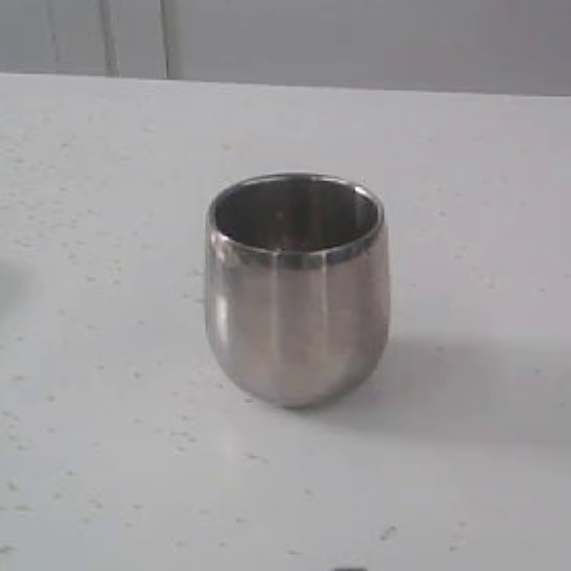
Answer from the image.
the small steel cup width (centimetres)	6.9
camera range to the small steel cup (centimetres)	37.3
